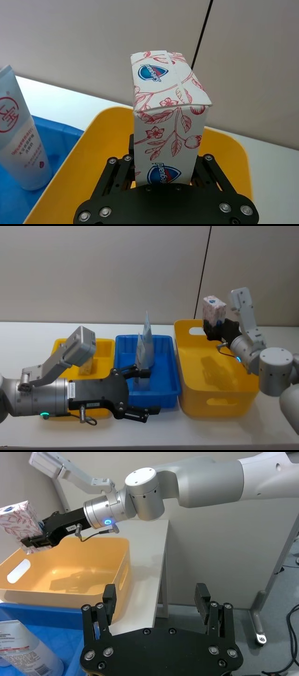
How far into the scene is the box seen at 164,118, counting from the camera? Use metres. Digits only.
0.095

Which one is farther, camera-wise: the point at 220,138 or the point at 112,190?
point at 220,138

I want the one farther from the camera, the point at 77,167 or the point at 172,8.
point at 172,8

How much further away from here is the point at 120,133 than the point at 140,129? Use metres. Digits only.
0.195

The point at 153,129 is how far from the camera? Use metres. Digits only.
0.097

What is the Euclidean distance between the point at 112,190 and the point at 220,138? Use metres. Digits only.
0.163

